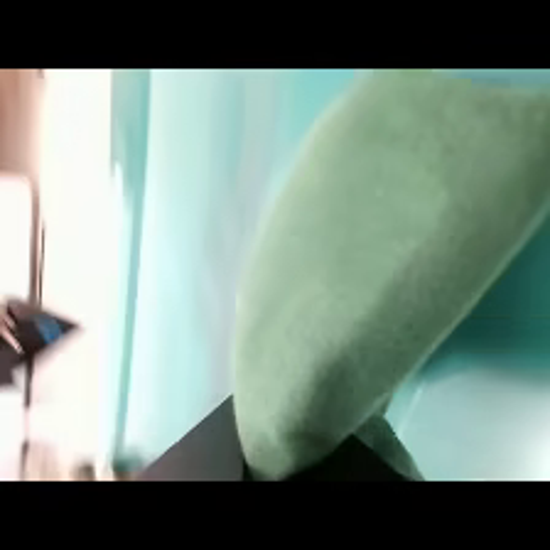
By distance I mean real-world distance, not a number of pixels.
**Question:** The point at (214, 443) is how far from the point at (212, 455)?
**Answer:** about 0.7 centimetres

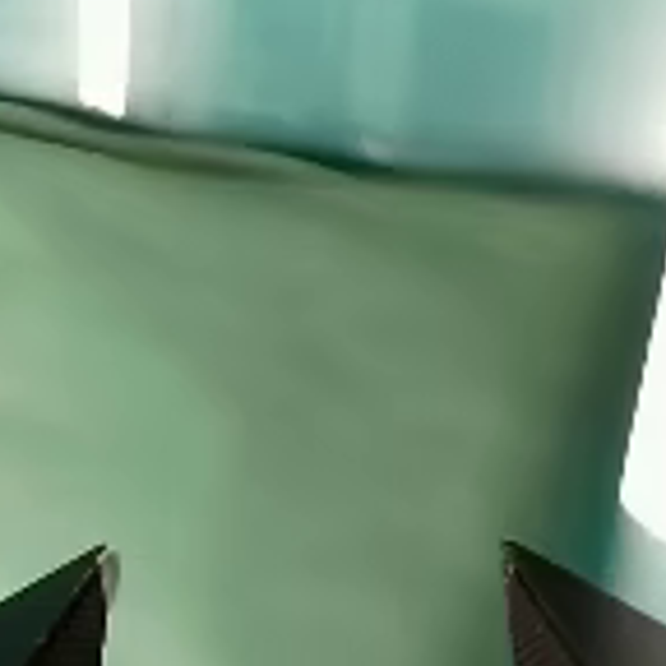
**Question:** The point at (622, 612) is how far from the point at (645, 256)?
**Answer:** about 10.3 centimetres

